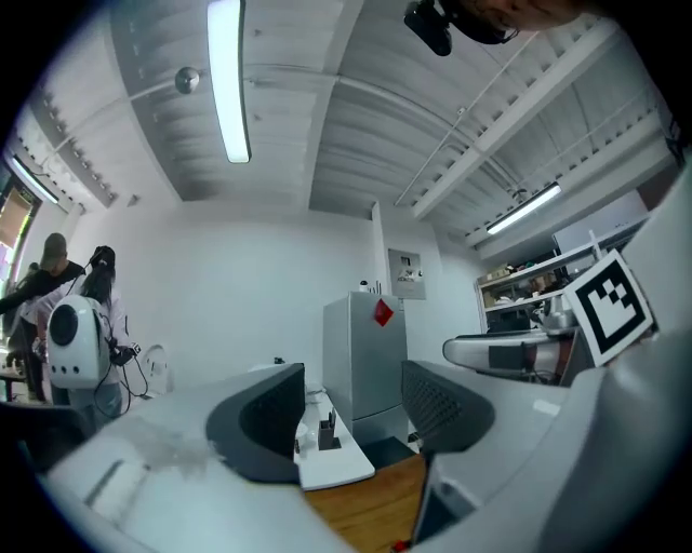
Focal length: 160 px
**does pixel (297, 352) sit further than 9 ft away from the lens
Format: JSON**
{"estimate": false}

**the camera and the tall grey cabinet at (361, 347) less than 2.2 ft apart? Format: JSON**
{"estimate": false}

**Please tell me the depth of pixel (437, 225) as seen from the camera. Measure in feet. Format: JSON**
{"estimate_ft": 8}

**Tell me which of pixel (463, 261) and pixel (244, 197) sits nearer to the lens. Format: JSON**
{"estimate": "pixel (244, 197)"}

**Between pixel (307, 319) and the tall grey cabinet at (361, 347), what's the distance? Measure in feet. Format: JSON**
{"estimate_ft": 2}

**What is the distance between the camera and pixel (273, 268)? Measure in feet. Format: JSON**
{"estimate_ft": 5}

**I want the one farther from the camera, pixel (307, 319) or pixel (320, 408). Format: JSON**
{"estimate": "pixel (307, 319)"}

